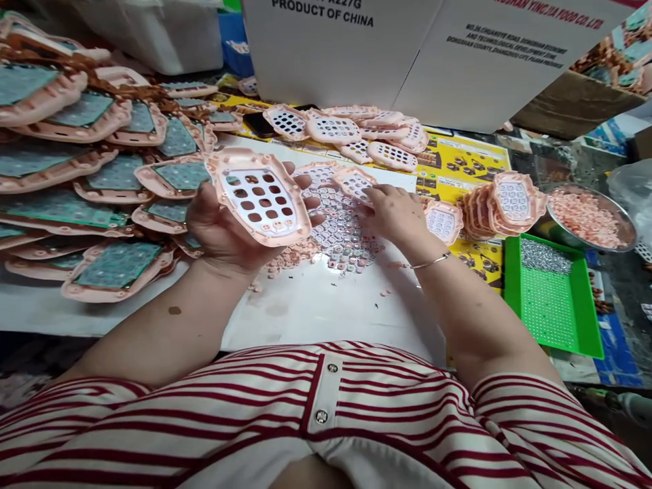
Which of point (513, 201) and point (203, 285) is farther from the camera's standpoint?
point (513, 201)

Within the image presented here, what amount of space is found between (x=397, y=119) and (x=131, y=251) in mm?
514

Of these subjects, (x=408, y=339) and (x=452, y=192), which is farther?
(x=452, y=192)

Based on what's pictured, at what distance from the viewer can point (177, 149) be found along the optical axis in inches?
11.90

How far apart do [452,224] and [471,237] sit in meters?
0.07

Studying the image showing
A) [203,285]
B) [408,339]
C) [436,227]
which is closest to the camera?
[203,285]

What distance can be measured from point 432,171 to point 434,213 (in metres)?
0.16

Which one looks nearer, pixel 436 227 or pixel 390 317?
pixel 390 317

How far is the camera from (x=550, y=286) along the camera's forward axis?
1.194ft

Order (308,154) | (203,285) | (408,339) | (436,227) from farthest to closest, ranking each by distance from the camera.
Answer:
(308,154)
(436,227)
(408,339)
(203,285)

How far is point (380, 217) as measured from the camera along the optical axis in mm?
291

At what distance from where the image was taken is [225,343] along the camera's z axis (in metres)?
0.28

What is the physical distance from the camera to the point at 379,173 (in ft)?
1.42

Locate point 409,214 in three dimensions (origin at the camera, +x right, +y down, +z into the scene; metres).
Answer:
(0.113, -0.052, 0.282)

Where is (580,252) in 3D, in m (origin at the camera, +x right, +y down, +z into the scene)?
(0.493, 0.021, 0.373)

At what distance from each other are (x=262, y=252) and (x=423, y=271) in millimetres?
193

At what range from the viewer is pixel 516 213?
1.038ft

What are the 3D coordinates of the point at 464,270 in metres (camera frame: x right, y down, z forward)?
(0.165, 0.041, 0.243)

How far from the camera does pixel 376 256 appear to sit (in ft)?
1.13

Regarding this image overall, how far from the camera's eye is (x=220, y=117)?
39.0cm

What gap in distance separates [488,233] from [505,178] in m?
0.12

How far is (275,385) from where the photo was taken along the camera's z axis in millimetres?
189

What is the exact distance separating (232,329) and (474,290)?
0.30m
